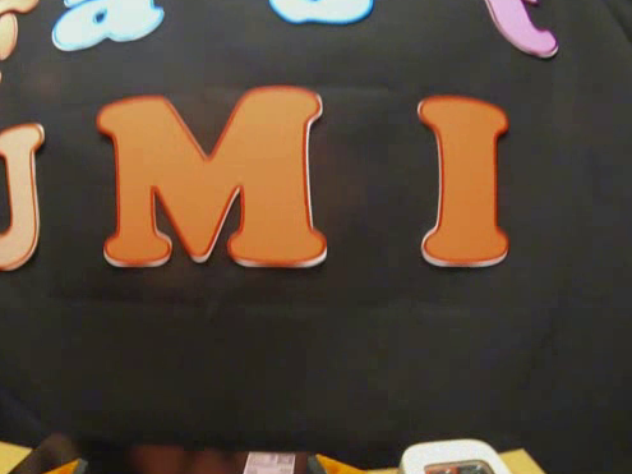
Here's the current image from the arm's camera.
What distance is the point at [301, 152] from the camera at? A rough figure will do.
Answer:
about 0.62 metres
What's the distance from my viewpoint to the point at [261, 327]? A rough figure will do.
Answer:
about 0.63 metres
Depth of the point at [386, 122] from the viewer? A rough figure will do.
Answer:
about 0.63 metres
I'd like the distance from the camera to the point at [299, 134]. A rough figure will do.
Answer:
about 0.62 metres
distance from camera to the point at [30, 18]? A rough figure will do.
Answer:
about 0.61 metres
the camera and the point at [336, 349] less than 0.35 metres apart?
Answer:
no
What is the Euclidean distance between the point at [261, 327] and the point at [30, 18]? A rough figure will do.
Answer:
about 0.85 metres
